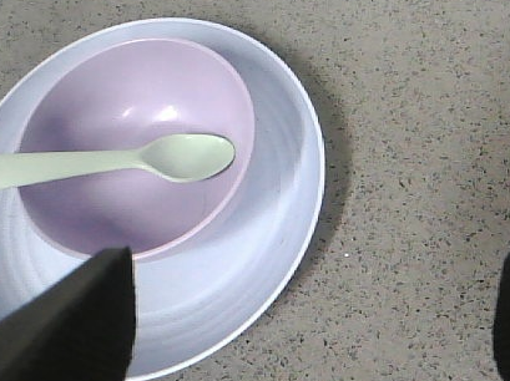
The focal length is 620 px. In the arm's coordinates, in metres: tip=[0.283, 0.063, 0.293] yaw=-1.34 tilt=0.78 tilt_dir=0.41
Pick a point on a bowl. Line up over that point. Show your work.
Bowl: at (142, 91)
Going straight down, the gripper lands at: (385, 361)
Offset right in the picture ≈ -0.153 m
Offset up in the picture ≈ 0.164 m
Picture right, in the arm's axes = (cos(yaw), sin(yaw)) = (cos(-1.34), sin(-1.34)) = (0.229, -0.973)
Picture up, in the arm's axes = (-sin(yaw), cos(yaw)) = (0.973, 0.229)
Move = offset right × picture right + offset up × picture up = -0.153 × (0.229, -0.973) + 0.164 × (0.973, 0.229) = (0.125, 0.186) m
New position = tip + move = (0.283, 0.063) + (0.125, 0.186) = (0.408, 0.249) m
Distance to move = √(0.125² + 0.186²) = 0.224 m
Already lined up (within 0.02 m)? 0.224 ≥ 0.02, so no
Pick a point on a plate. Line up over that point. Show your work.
Plate: at (201, 291)
Going straight down, the gripper lands at: (385, 361)
Offset right in the picture ≈ -0.102 m
Offset up in the picture ≈ 0.035 m
Picture right, in the arm's axes = (cos(yaw), sin(yaw)) = (cos(-1.34), sin(-1.34)) = (0.229, -0.973)
Picture up, in the arm's axes = (-sin(yaw), cos(yaw)) = (0.973, 0.229)
Move = offset right × picture right + offset up × picture up = -0.102 × (0.229, -0.973) + 0.035 × (0.973, 0.229) = (0.011, 0.107) m
New position = tip + move = (0.283, 0.063) + (0.011, 0.107) = (0.294, 0.170) m
Distance to move = √(0.011² + 0.107²) = 0.108 m
Already lined up (within 0.02 m)? 0.108 ≥ 0.02, so no
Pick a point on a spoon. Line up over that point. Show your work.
Spoon: at (181, 157)
Going straight down, the gripper lands at: (385, 361)
Offset right in the picture ≈ -0.120 m
Offset up in the picture ≈ 0.114 m
Picture right, in the arm's axes = (cos(yaw), sin(yaw)) = (cos(-1.34), sin(-1.34)) = (0.229, -0.973)
Picture up, in the arm's axes = (-sin(yaw), cos(yaw)) = (0.973, 0.229)
Move = offset right × picture right + offset up × picture up = -0.120 × (0.229, -0.973) + 0.114 × (0.973, 0.229) = (0.083, 0.143) m
New position = tip + move = (0.283, 0.063) + (0.083, 0.143) = (0.366, 0.206) m
Distance to move = √(0.083² + 0.143²) = 0.165 m
Already lined up (within 0.02 m)? 0.165 ≥ 0.02, so no
